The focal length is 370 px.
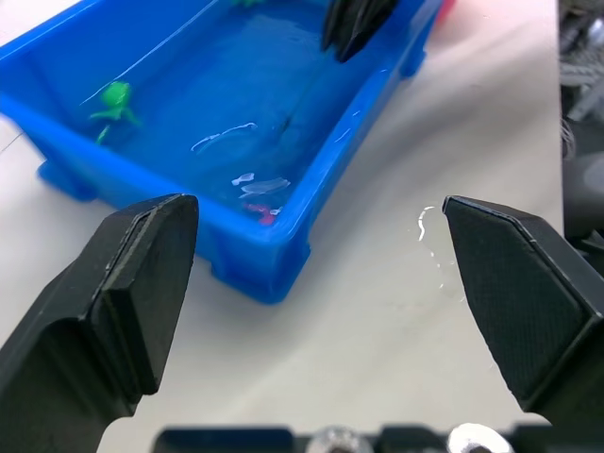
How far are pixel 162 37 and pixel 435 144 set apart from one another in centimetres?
22.1

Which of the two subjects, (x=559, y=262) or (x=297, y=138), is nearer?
(x=559, y=262)

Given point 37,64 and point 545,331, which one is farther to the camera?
point 37,64

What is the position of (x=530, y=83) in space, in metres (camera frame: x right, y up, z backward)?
(0.213, 0.129, -0.339)

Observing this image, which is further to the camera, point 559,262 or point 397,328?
point 397,328

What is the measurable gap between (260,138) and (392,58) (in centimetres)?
9.9

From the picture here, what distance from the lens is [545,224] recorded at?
2.80 inches

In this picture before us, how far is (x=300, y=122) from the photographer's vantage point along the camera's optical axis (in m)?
0.271

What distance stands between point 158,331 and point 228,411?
136 mm

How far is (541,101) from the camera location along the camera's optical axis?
0.325 m

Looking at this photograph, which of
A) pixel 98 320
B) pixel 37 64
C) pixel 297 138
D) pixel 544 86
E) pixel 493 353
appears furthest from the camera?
pixel 544 86

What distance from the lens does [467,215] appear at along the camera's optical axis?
0.087m

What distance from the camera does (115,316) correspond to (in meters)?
0.059

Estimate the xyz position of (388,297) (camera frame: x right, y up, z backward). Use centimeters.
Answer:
(5.1, -4.3, -21.7)

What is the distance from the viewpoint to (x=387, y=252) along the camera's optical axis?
0.234 meters

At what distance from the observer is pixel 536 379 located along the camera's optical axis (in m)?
0.065

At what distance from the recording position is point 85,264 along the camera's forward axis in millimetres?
60

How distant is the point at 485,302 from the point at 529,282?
0.66 inches

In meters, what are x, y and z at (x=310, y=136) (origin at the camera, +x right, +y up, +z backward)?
(0.007, 0.062, -0.265)

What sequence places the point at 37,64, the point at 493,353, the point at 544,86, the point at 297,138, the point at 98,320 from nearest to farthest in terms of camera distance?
1. the point at 98,320
2. the point at 493,353
3. the point at 37,64
4. the point at 297,138
5. the point at 544,86

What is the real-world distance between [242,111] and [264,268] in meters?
0.145

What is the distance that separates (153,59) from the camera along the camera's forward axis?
0.890ft

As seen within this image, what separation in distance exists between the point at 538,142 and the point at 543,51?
14.0 cm
